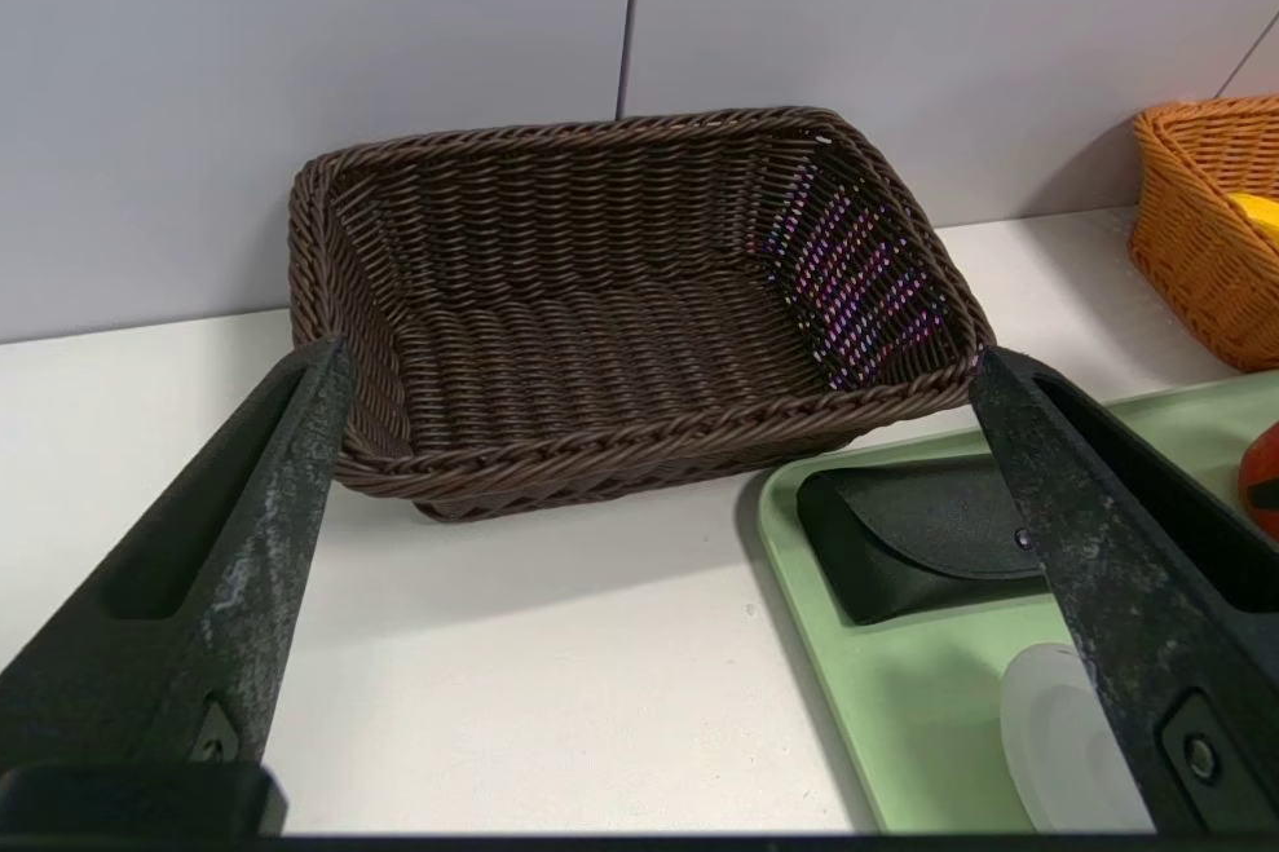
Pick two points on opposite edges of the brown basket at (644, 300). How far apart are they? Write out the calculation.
True size ≈ 18.8 cm
Edge pixels: (611, 122), (664, 485)
Apparent size = √((664 − 611)² + (485 − 122)²) = 367 px
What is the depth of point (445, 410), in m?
0.43
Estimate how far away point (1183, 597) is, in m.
0.08
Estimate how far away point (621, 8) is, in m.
0.39
